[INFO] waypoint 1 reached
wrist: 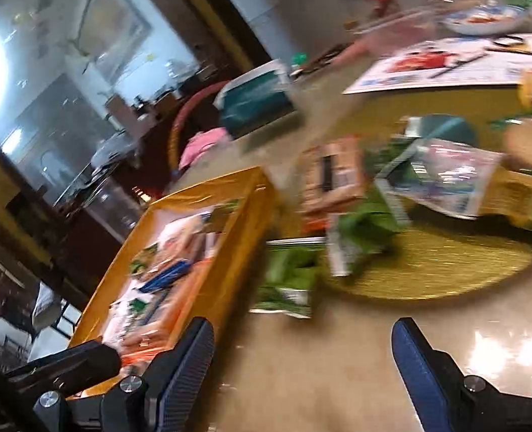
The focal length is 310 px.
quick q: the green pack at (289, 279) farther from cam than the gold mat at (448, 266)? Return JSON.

{"value": true}

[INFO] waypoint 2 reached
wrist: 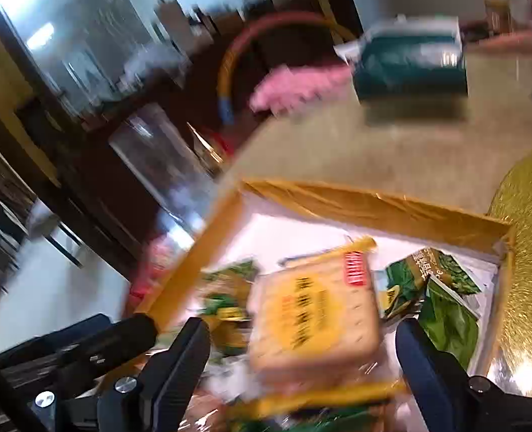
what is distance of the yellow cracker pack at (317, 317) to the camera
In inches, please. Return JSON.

{"value_in": 5.8}

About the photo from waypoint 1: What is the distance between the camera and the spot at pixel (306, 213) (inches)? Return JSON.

{"value_in": 10.1}

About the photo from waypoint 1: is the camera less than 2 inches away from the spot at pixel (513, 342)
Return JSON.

{"value": false}

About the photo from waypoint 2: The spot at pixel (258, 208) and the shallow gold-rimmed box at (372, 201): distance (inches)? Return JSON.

{"value_in": 4.5}

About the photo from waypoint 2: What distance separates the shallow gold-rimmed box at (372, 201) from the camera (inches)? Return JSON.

{"value_in": 8.2}

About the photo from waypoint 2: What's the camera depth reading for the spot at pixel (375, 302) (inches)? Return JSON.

{"value_in": 5.6}

